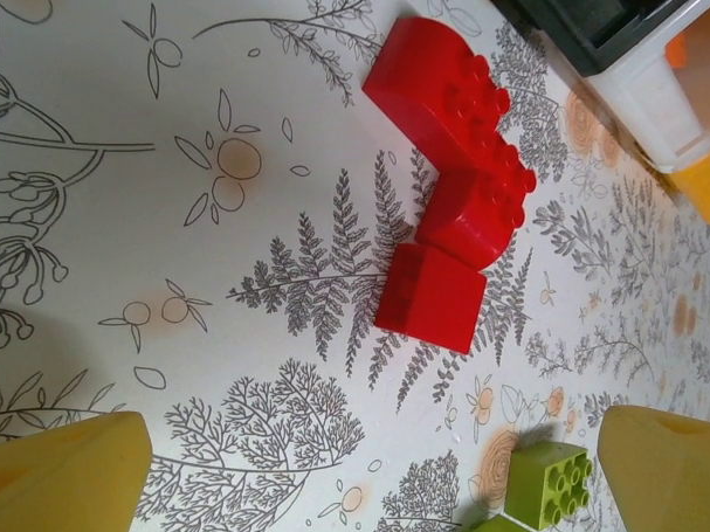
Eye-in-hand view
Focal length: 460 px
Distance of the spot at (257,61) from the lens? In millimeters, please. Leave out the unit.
126
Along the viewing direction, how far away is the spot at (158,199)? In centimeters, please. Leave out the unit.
11.2
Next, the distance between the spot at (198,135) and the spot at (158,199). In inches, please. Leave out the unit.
0.8
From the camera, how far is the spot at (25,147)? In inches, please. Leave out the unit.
3.7
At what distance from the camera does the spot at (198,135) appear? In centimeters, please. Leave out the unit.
11.7
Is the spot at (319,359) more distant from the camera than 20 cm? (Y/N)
N
